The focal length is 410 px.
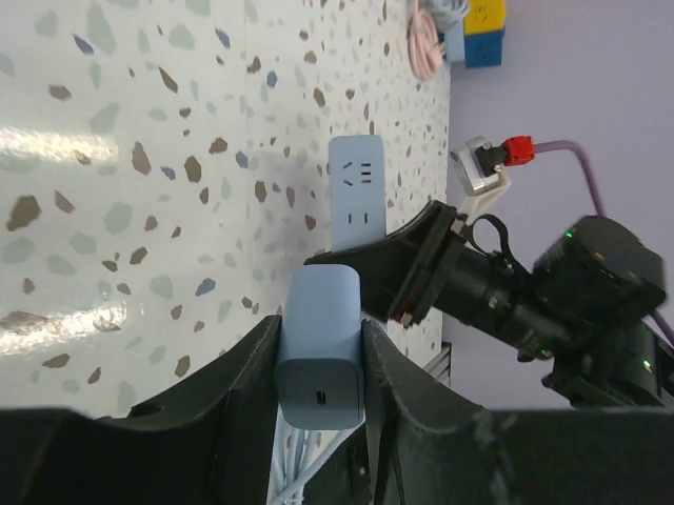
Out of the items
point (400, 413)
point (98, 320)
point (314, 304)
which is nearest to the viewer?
point (400, 413)

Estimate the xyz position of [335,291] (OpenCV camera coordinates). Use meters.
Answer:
(-0.003, 0.013, 0.143)

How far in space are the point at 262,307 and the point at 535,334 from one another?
0.740 feet

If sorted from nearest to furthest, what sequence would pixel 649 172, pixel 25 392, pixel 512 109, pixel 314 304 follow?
pixel 314 304
pixel 25 392
pixel 649 172
pixel 512 109

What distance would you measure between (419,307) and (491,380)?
0.606 m

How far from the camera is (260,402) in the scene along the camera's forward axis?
88 mm

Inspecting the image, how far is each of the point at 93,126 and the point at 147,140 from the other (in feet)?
0.114

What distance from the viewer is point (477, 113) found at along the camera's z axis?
2.486ft

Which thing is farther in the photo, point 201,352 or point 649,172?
point 649,172

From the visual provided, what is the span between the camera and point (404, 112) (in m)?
0.590

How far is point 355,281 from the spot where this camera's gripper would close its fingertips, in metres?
0.020

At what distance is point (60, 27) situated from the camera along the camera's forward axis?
21.9cm

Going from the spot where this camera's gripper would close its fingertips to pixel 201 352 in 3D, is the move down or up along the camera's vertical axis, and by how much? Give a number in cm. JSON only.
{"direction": "down", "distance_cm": 5.1}

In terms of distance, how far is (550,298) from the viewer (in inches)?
11.15

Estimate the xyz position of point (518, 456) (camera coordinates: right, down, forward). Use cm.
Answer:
(1.4, 1.6, 3.2)

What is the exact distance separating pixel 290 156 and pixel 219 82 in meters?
0.095

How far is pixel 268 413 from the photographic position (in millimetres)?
97

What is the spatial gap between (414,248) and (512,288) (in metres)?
0.081

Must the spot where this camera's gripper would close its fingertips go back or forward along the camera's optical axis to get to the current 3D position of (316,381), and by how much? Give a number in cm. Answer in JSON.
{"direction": "back", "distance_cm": 2.2}

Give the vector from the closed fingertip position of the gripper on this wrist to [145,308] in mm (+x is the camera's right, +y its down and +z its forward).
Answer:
(-125, 11, 125)

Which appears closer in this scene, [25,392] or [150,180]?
[25,392]

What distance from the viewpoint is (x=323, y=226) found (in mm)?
441

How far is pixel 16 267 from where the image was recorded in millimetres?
210

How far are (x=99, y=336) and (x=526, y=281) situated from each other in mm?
294

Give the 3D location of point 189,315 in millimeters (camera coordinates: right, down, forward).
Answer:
(-115, 44, 303)

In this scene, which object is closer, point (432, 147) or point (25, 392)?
point (25, 392)

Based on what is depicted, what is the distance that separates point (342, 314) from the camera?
0.445 feet
